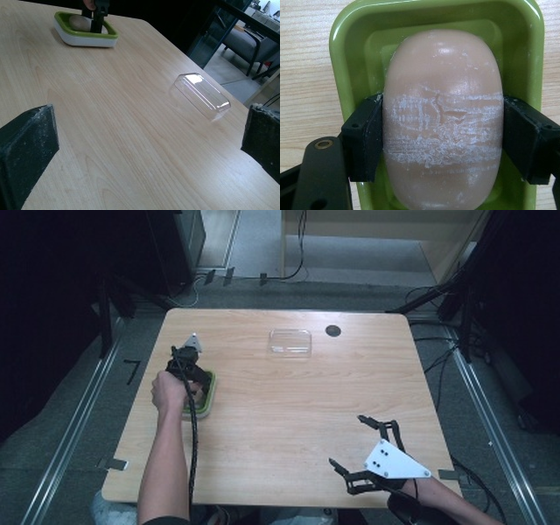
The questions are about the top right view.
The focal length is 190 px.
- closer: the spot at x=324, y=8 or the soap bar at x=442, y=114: The soap bar at x=442, y=114.
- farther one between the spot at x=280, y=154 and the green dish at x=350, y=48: The spot at x=280, y=154.
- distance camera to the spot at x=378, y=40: 102 mm.
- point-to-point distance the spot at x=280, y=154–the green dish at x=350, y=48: 100 mm.
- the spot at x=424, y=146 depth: 74 mm.
